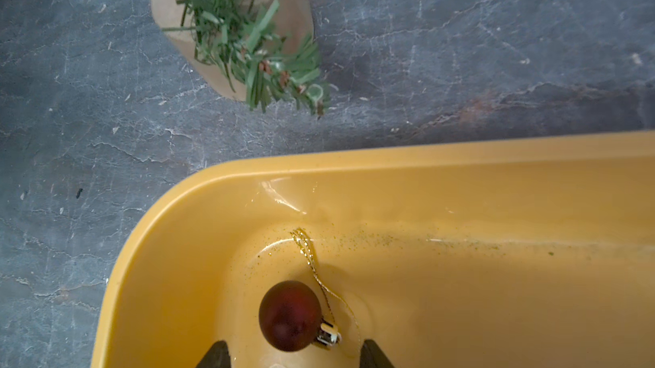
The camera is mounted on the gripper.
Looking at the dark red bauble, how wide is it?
27 millimeters.

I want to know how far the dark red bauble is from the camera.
113 millimeters.

